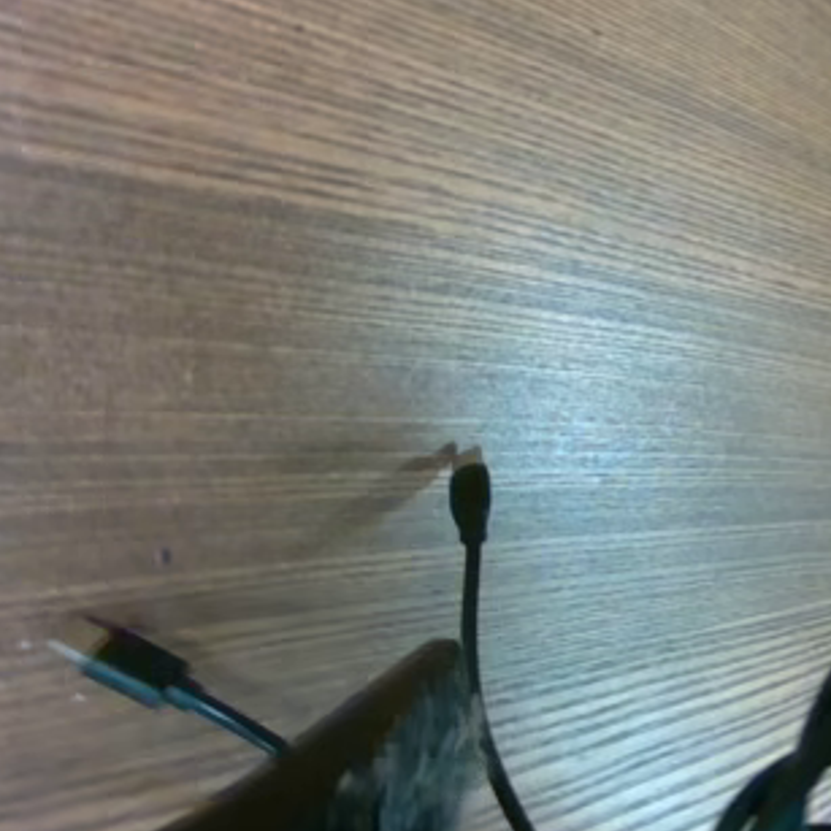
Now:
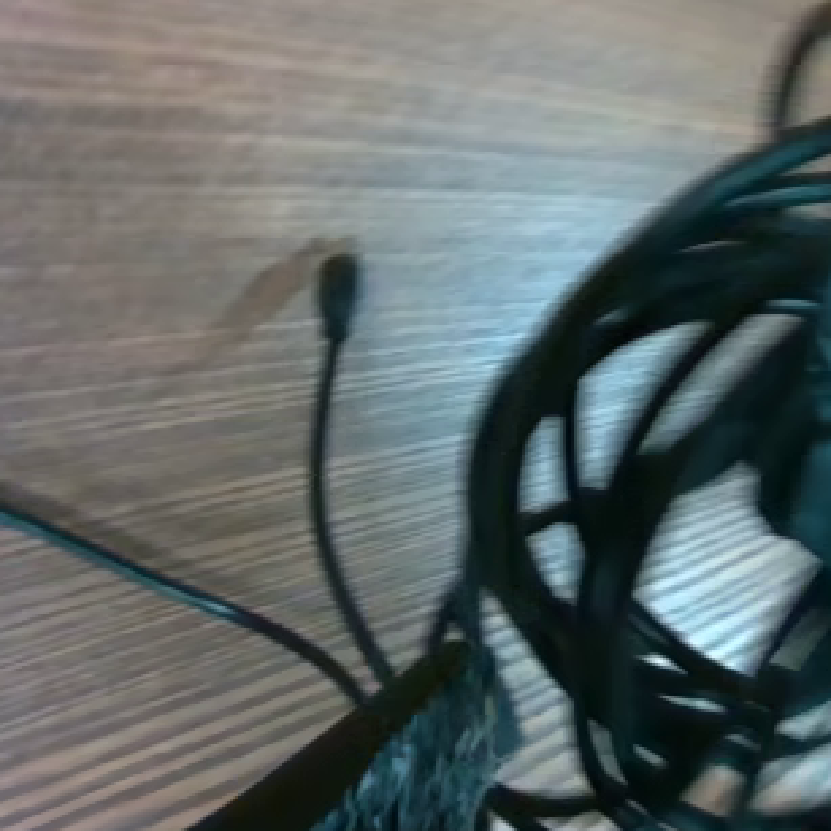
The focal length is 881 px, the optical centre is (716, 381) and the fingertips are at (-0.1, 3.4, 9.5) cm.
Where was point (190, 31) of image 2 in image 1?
[422, 160]
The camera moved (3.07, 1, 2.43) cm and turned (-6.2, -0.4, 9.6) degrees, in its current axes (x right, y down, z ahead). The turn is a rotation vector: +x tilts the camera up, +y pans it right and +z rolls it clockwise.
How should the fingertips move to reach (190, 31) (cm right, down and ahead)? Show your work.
Match in image 1: (422, 160)
Lens distortion: small
With the camera's turn undone = (422, 160) rotated by (6.2, 0.4, -9.6) degrees = (378, 111)
Parallax in x = 378 - 190 = 188 px
Pixels from centre = 378 - 716 = -338 px
Depth = (focal length * move right - pixels from centre * move ahead) / parallax = (881 * 3.07 - (-338) * 2.43) / 188 = (2704.67 - (-821.34)) / 188 = 3526.01 / 188 = 18.8 cm
Right of the camera: about -11.4 cm
Down from the camera: about -7.5 cm
From the fingertips = (right, down, depth) - fingertips = (-11.4, -7.5, 18.8) - (-0.1, 3.4, 9.5) = (-11.3, -10.9, 9.3) cm
Would the fingertips close on that exact spot? no
